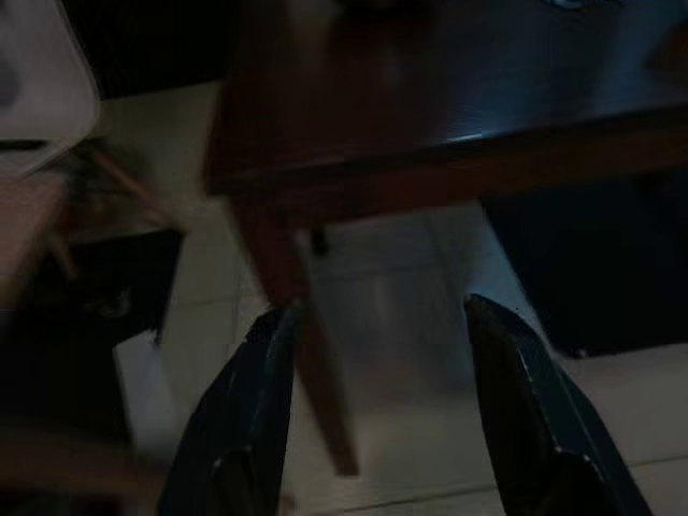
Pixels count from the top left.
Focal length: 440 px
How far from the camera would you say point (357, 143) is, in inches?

It's about 14.0 in away.

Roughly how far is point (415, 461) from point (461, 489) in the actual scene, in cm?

approx 9.1 cm

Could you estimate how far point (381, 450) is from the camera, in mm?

Depth: 827 mm.

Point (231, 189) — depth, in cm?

It's roughly 36.0 cm from the lens.

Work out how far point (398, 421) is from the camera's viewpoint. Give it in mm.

About 859 mm from the camera.

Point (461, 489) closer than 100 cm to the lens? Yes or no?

Yes.

